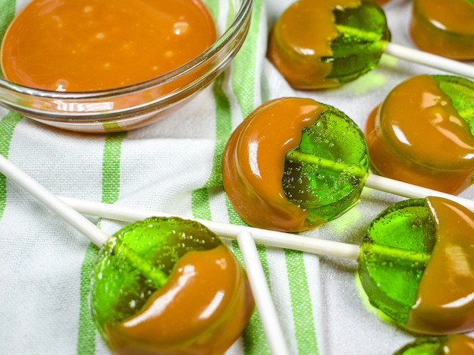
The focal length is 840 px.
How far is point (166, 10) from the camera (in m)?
0.264
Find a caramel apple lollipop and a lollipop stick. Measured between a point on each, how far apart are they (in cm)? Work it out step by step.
Caramel apple lollipop: at (403, 261), depth ≈ 22.2 cm
Lollipop stick: at (258, 234), depth ≈ 22.9 cm
Gap across the image ≈ 3.9 cm
Depth gap = 22.9 − 22.2 = 0.7 cm
Straight-line distance = √(gap across the image² + depth gap²) = √(3.9² + 0.7²) = 4.0 cm
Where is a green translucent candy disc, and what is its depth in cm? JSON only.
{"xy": [139, 260], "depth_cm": 21.5}
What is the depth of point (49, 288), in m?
0.228
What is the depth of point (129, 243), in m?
0.218
